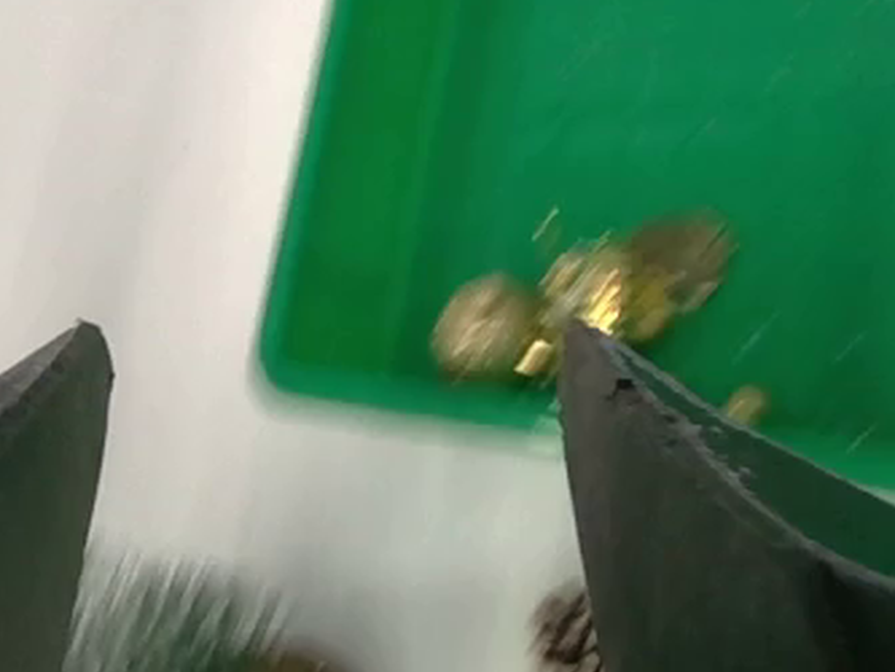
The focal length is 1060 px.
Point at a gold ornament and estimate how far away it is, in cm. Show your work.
Position in the image: (490, 321)
Endpoints: (436, 326), (538, 326)
Apparent size = 538 - 436 = 102 px
Real size ≈ 3.6 cm
Distance = focal length * real size / apparent size = 1060 * 3.6 / 102 = 37.4 cm
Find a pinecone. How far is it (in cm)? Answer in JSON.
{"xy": [568, 654], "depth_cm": 31.5}
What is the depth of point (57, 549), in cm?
12.0
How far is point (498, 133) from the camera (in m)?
0.420
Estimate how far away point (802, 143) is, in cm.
34.4
